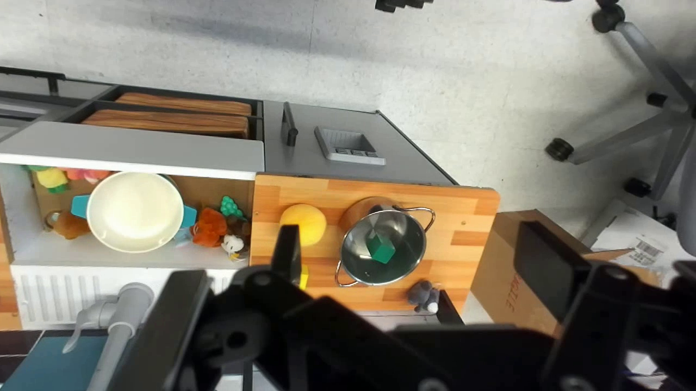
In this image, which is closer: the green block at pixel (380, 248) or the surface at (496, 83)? The nearer one is the green block at pixel (380, 248).
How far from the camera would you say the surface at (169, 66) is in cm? Roughly 99.2 centimeters from the viewpoint.
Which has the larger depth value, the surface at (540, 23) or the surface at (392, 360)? The surface at (540, 23) is the more distant one.
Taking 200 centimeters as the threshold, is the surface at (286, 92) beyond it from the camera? No.
